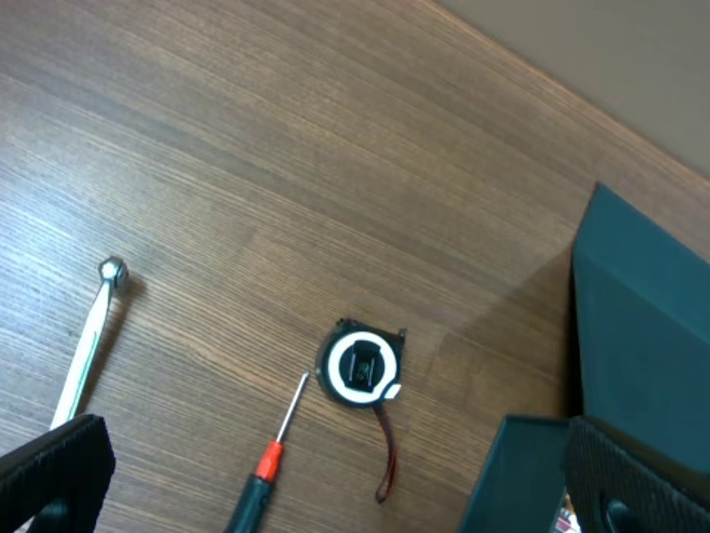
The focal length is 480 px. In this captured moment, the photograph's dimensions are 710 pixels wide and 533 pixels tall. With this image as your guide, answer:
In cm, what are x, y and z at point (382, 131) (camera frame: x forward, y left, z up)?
(39.9, -2.2, 11.2)

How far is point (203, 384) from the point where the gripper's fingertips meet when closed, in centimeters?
24.1

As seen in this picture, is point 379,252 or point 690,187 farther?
point 690,187

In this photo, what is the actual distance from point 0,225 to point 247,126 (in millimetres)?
178

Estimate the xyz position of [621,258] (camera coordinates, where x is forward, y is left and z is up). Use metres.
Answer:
(0.446, -0.245, 0.008)

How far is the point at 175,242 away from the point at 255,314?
0.074 m

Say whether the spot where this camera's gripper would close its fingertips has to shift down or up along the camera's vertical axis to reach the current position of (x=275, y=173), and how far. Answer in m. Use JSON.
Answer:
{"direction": "up", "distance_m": 0.104}

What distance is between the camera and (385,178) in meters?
0.390

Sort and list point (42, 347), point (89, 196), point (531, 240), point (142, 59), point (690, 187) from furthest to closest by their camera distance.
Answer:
point (690, 187)
point (531, 240)
point (142, 59)
point (89, 196)
point (42, 347)

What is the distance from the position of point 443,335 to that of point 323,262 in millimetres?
108

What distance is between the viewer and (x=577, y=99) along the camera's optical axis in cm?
47.6

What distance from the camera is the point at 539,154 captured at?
445 mm

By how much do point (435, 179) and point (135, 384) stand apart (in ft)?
0.899

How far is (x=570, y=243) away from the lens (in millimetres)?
432

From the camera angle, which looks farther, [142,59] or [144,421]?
[142,59]

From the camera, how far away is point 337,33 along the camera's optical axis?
408 millimetres

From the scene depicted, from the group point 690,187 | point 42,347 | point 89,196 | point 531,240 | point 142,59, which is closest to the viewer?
point 42,347

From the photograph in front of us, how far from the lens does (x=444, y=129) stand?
419mm

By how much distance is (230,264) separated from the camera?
335mm

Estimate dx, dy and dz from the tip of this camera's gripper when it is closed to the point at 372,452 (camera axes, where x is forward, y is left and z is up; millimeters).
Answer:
(240, -15, -96)

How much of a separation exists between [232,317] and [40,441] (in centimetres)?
25.3

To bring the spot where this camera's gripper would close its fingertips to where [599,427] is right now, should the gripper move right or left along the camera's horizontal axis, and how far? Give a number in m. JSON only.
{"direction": "right", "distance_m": 0.047}

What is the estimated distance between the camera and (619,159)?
0.475m

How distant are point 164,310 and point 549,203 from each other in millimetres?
335

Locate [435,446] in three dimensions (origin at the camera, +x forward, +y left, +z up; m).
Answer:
(0.350, -0.058, -0.131)

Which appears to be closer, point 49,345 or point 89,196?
point 49,345

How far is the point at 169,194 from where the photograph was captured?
0.333 metres
